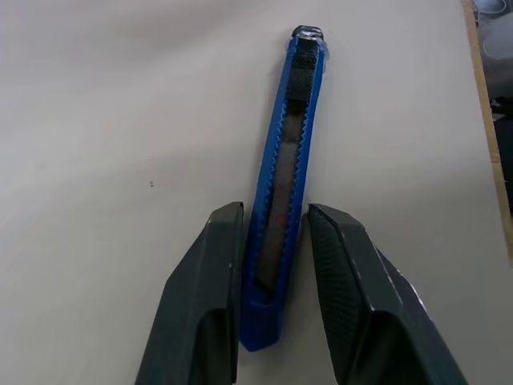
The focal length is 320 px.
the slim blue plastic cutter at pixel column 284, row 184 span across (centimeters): 1.4
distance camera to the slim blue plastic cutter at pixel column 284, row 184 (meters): 0.094
